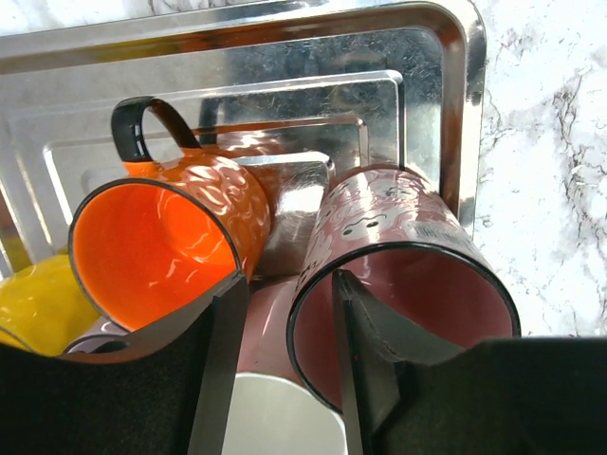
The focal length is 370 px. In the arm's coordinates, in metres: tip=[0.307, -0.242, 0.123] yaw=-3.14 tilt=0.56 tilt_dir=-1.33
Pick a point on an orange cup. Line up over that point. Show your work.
Orange cup: pixel (165, 229)
Where the gripper would land: (297, 257)
Offset right in the picture ≈ -0.103 m
Offset up in the picture ≈ -0.015 m, ignoring height (the point only appears above the landing spot because of the viewpoint)
Picture right, in the arm's axes = (cos(yaw), sin(yaw)) = (cos(-3.14), sin(-3.14)) = (-1.000, -0.002)
Picture up, in the arm's axes = (-sin(yaw), cos(yaw)) = (0.002, -1.000)
Move = offset right · picture right + offset up · picture up = -0.103 · (-1.000, -0.002) + (-0.015) · (0.002, -1.000) = (0.103, 0.015) m
New position = tip + move = (0.307, -0.242) + (0.103, 0.015) = (0.410, -0.227) m
Distance to move = √(0.103² + 0.015²) = 0.104 m
Lined up before moving (within 0.02 m)? 0.104 ≥ 0.02, so no
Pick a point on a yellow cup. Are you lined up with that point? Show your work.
Yellow cup: pixel (47, 312)
Where the gripper would land: (297, 257)
Offset right in the picture ≈ -0.160 m
Offset up in the picture ≈ -0.055 m
Picture right, in the arm's axes = (cos(yaw), sin(yaw)) = (cos(-3.14), sin(-3.14)) = (-1.000, -0.002)
Picture up, in the arm's axes = (-sin(yaw), cos(yaw)) = (0.002, -1.000)
Move = offset right · picture right + offset up · picture up = -0.160 · (-1.000, -0.002) + (-0.055) · (0.002, -1.000) = (0.160, 0.055) m
New position = tip + move = (0.307, -0.242) + (0.160, 0.055) = (0.467, -0.187) m
Distance to move = √(0.160² + 0.055²) = 0.169 m
Lined up (within 0.02 m)? 0.169 ≥ 0.02, so no
